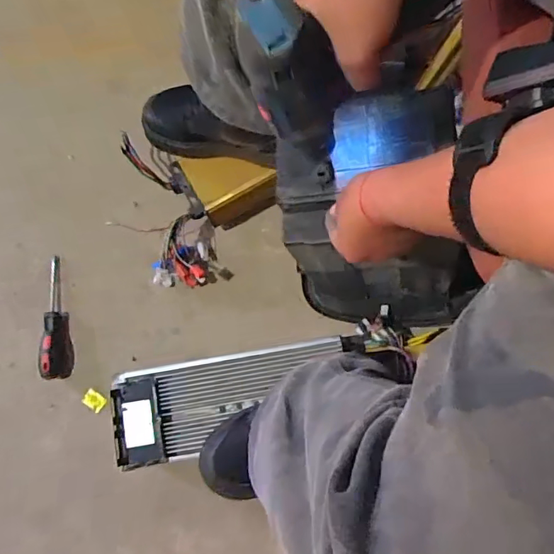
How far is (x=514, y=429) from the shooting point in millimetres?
192

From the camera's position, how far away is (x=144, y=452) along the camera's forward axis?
68.4 cm

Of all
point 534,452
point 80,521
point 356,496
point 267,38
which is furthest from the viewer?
point 80,521

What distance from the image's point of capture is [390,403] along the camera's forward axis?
296mm

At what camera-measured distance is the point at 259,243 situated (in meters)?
0.815

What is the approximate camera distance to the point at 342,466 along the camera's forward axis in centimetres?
24.8

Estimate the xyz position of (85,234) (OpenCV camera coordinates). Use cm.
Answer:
(-31.4, -7.0, 81.3)

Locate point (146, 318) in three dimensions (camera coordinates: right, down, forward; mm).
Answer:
(-204, 64, 773)

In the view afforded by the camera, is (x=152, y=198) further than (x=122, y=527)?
Yes

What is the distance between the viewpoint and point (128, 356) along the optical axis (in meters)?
0.769

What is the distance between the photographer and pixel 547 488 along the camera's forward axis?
17.4cm

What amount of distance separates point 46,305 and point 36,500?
0.287 m

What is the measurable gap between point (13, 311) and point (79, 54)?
0.474 m

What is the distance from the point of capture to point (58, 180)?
833mm

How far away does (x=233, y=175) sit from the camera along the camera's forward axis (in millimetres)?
762

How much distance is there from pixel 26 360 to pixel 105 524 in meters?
0.278

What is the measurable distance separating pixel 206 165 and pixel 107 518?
53.3 cm

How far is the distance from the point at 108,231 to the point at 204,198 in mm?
187

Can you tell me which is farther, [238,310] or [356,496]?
[238,310]

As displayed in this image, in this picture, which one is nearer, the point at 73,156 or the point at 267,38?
the point at 267,38

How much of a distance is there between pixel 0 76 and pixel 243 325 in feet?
1.937

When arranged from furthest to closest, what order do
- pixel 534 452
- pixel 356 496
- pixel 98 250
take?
pixel 98 250 → pixel 356 496 → pixel 534 452

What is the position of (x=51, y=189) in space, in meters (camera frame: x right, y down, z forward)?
(-0.376, -0.146, 0.823)
